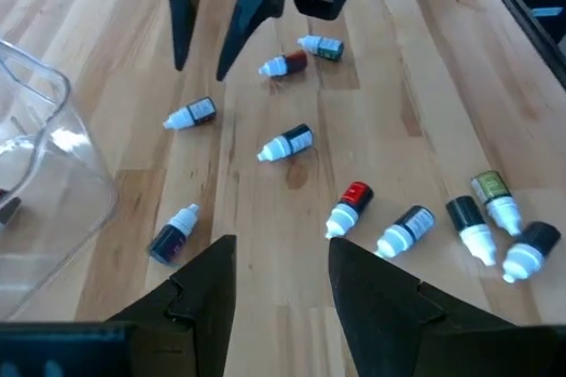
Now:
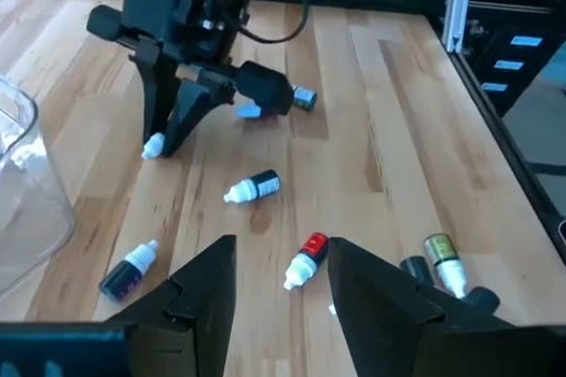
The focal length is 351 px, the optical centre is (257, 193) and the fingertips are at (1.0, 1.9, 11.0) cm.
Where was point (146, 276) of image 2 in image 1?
[189, 237]
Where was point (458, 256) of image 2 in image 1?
[510, 193]
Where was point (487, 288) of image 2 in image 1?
[546, 222]
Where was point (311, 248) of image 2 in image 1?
[350, 197]
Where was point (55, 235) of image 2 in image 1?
[101, 208]
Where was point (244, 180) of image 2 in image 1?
[276, 138]
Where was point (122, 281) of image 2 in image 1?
[167, 245]
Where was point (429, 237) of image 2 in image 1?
[476, 176]
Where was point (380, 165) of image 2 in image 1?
[417, 108]
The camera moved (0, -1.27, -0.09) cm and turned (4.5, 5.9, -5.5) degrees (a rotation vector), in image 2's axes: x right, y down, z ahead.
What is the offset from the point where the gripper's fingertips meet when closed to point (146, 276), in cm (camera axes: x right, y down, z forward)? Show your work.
Same point in image 1: (189, 237)
Lens distortion: small
Without the rotation = (189, 237) rotated by (-4.5, -5.9, 5.5) degrees = (144, 258)
Parallax in y = 258 - 276 = -18 px
Pixels from centre = 258 - 193 = 65 px
Depth = (focal length × move down - pixels from centre × move ahead) / parallax = (351 × (-1.27) - 65 × (-0.09)) / (-18) = (-445.77 - (-5.85)) / (-18) = -439.92 / (-18) = 24.4 cm
Right of the camera = (x - centre x) × depth / focal length = (146 - 257) × 24.4 / 351 = -7.7 cm
Down from the camera = (y - centre y) × depth / focal length = (276 - 193) × 24.4 / 351 = 5.8 cm
Offset = (right, down, depth) - fingertips = (-7.7, 5.8, 24.4) - (1.0, 1.9, 11.0) = (-8.7, 3.9, 13.4) cm
Between the fingers? no
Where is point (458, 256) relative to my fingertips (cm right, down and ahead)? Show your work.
Same point in image 1: (510, 193)
Lens distortion: small, but there's too little parallax to triangulate reliably
Depth by eye ≈ 26.4 cm
Right of the camera ≈ 15.4 cm
Down from the camera ≈ 4.8 cm
Offset = (right, down, depth) - fingertips = (15.4, 4.8, 26.4) - (1.0, 1.9, 11.0) = (14.4, 2.9, 15.4) cm
Between the fingers? no
